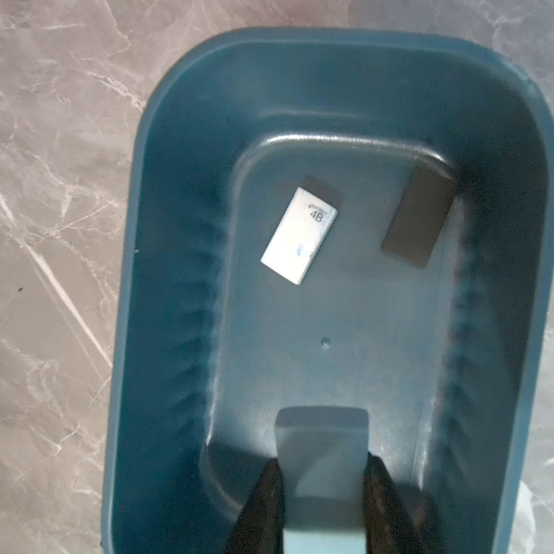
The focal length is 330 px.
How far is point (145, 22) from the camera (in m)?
0.201
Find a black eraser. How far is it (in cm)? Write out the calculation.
Location: (422, 211)
Endpoints: (398, 206), (442, 225)
Size in pixels = sqrt((442 - 398)**2 + (225 - 206)**2) = 48 px
True size ~ 2.4 cm
Depth = focal length * true size / size in pixels = 330 * 2.4 / 48 = 16.5 cm
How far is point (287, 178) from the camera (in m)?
0.187
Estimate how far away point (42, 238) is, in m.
0.218
